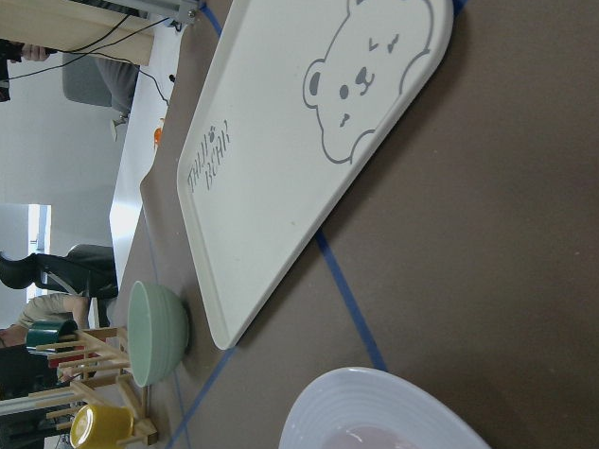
Tell me which of the point at (283,49) and the point at (212,71) is more distant from the lens. Answer: The point at (212,71).
Measure the point at (146,320) to the point at (163,47), straight line. Answer: 0.757 meters.
What's the distance between the point at (312,103) and the point at (283,49)? Answer: 0.072 meters.
Can you estimate how far the point at (212,71) is from the point at (264,379)? Answer: 0.326 meters.
